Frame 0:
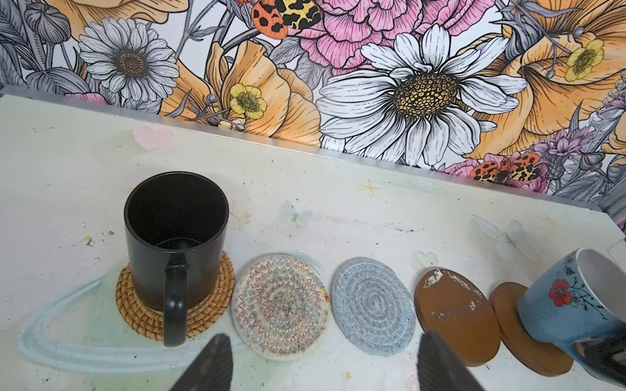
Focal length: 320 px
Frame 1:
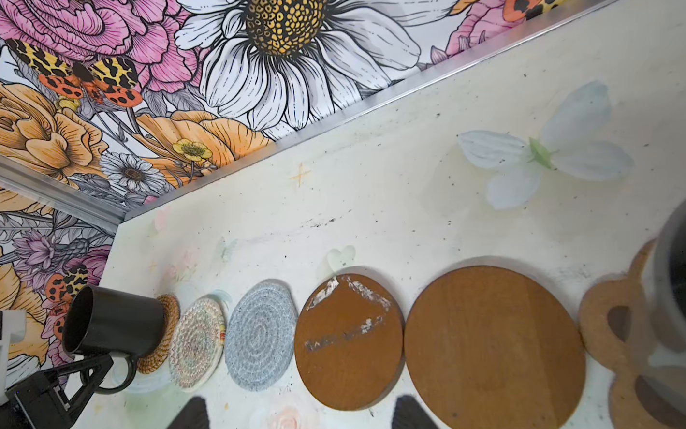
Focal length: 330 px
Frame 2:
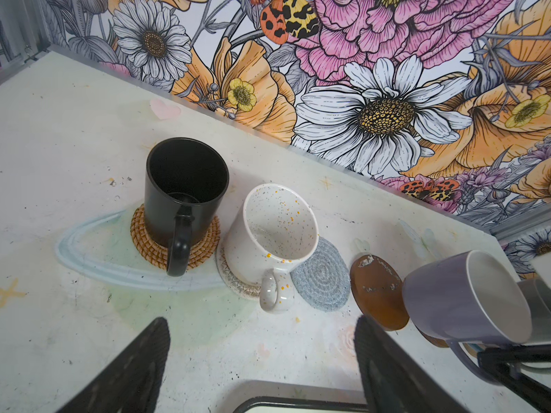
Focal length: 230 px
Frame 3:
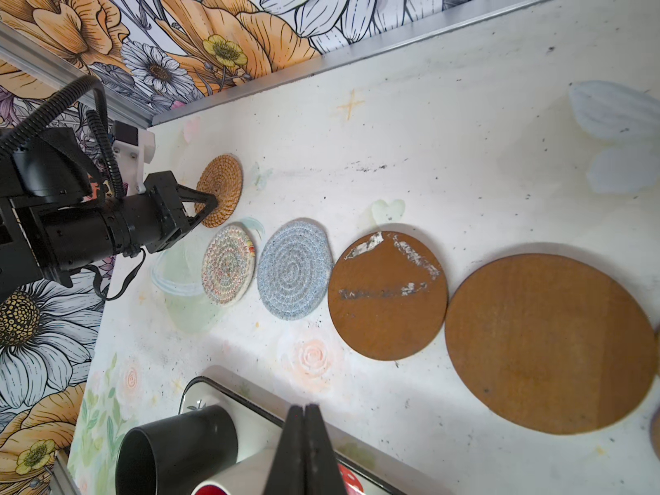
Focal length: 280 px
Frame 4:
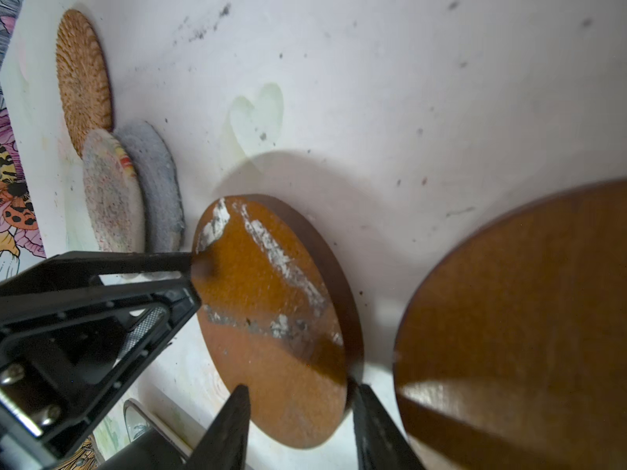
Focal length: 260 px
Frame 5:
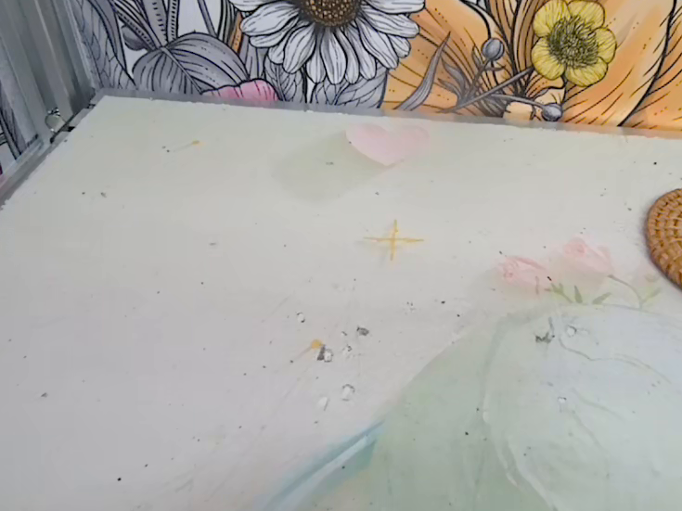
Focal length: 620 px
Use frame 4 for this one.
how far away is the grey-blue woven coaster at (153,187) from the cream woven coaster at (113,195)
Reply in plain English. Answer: The grey-blue woven coaster at (153,187) lies at a distance from the cream woven coaster at (113,195) of about 5.4 centimetres.
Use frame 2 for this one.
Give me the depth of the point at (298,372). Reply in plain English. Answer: The distance between the camera and the point at (298,372) comes out to 27.7 centimetres.
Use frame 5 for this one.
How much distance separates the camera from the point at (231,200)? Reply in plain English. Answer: From where the picture was taken, the point at (231,200) is about 35.9 centimetres away.
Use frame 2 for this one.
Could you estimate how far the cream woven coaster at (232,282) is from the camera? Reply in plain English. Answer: The depth of the cream woven coaster at (232,282) is 28.8 centimetres.
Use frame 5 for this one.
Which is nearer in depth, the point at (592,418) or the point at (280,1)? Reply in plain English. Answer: Of the two, the point at (592,418) and the point at (280,1), the one nearest the camera is the point at (592,418).
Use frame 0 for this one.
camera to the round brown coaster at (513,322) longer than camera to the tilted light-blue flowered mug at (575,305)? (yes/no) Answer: yes
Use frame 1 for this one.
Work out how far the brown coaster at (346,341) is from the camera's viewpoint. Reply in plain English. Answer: The brown coaster at (346,341) has a depth from the camera of 28.6 centimetres.
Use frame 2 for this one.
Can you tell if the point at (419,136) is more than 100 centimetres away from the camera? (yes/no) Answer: no
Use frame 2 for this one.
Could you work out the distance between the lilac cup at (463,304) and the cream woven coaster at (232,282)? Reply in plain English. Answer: The vector from the lilac cup at (463,304) to the cream woven coaster at (232,282) has a length of 25.6 centimetres.
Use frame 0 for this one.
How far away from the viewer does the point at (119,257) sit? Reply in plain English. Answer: In camera coordinates, the point at (119,257) has a depth of 34.4 centimetres.
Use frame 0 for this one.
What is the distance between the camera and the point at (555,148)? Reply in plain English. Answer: The range from the camera to the point at (555,148) is 61.4 centimetres.
